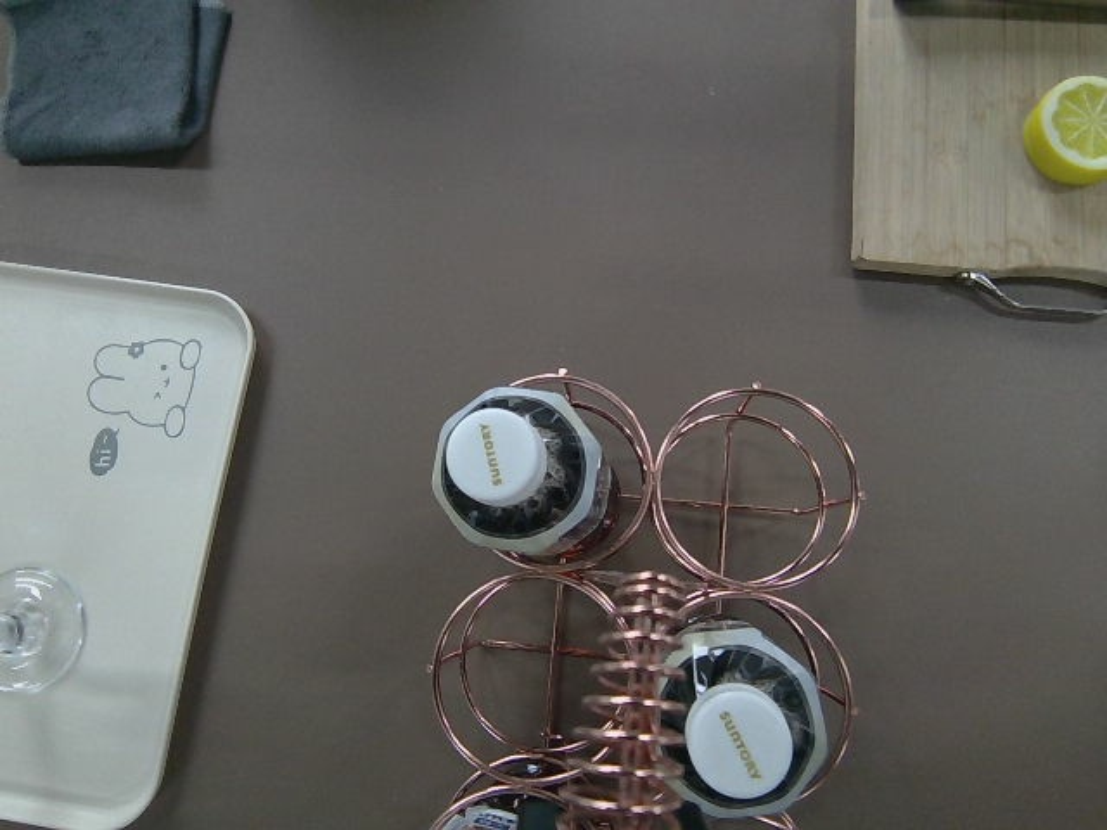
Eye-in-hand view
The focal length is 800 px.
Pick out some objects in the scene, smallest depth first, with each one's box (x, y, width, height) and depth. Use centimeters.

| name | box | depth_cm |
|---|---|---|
| bottle with white cap | [432, 387, 185, 172] | 25.1 |
| bottle with white cap | [662, 619, 165, 199] | 26.0 |
| clear wine glass | [0, 567, 85, 126] | 45.0 |
| yellow lemon half | [1024, 76, 83, 109] | 45.3 |
| white tray | [0, 263, 254, 567] | 47.5 |
| wooden cutting board | [851, 0, 256, 285] | 47.6 |
| dark gray cloth | [0, 0, 230, 163] | 50.5 |

